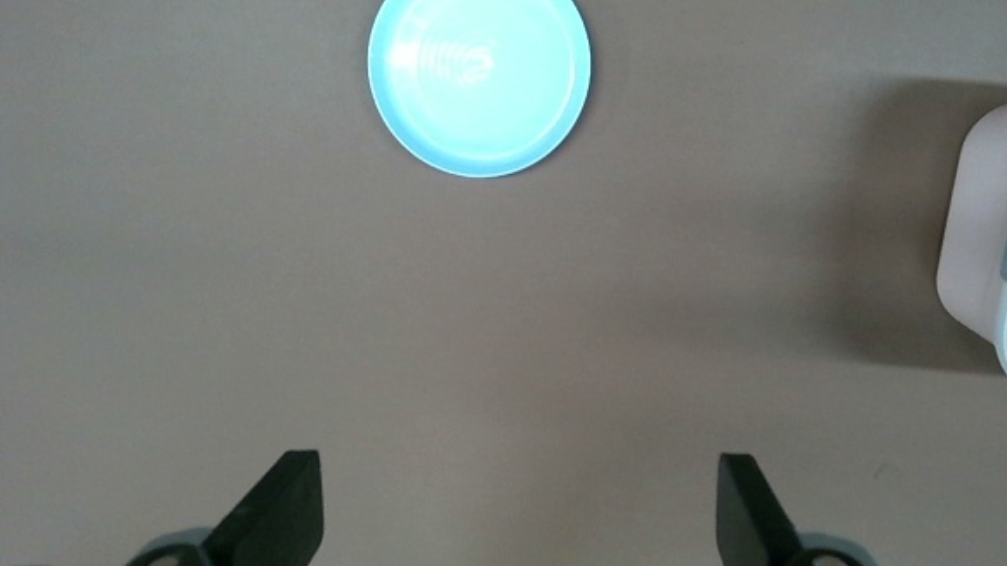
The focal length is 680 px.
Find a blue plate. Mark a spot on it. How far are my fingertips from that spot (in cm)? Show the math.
Where the fingertips would meet: at (518, 491), depth ≈ 16.4 cm
Blue plate: at (480, 47), depth ≈ 56.5 cm
Forward = object depth − fingertip depth = 56.5 − 16.4 = 40.1 cm
Right of the fingertips ≈ -5.8 cm
Down from the fingertips ≈ -22.1 cm
Straight-line distance = √(forward² + right² + down²) = √(40.1² + (-5.8)² + (-22.1)²) = 46.2 cm
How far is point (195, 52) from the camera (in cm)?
57.4
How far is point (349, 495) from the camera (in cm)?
64.6
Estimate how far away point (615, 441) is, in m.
0.63
